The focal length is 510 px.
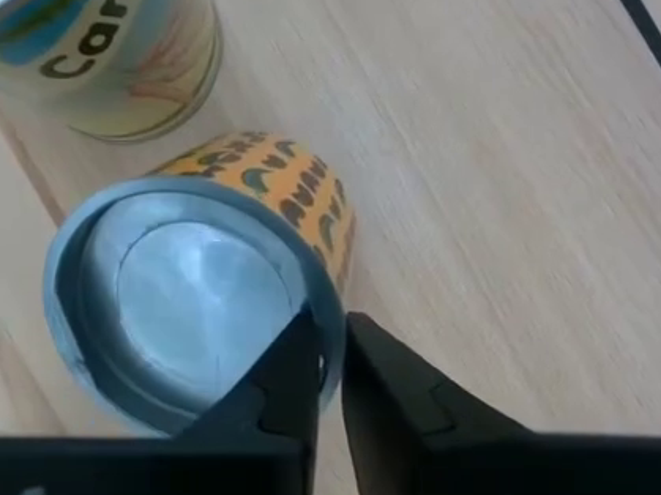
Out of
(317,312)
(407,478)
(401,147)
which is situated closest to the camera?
(407,478)

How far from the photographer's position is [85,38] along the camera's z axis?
0.318 feet

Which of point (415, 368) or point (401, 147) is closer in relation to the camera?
point (415, 368)

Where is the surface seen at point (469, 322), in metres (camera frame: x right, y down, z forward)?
(0.045, 0.025, 0.171)

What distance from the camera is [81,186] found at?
211mm

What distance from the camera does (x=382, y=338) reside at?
3.60 inches

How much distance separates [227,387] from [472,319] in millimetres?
91

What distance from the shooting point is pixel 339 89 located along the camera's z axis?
0.167 metres

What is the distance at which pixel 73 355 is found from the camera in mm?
103

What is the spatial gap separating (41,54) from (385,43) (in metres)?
0.108

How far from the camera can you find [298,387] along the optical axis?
72mm

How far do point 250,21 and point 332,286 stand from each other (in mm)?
109

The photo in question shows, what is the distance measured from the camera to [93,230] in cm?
10.2

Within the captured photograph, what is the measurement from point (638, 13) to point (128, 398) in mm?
189

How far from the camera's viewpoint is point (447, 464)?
5.6cm

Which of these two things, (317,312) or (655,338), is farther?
(655,338)

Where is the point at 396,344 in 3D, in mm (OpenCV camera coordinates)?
(11, 17, 88)
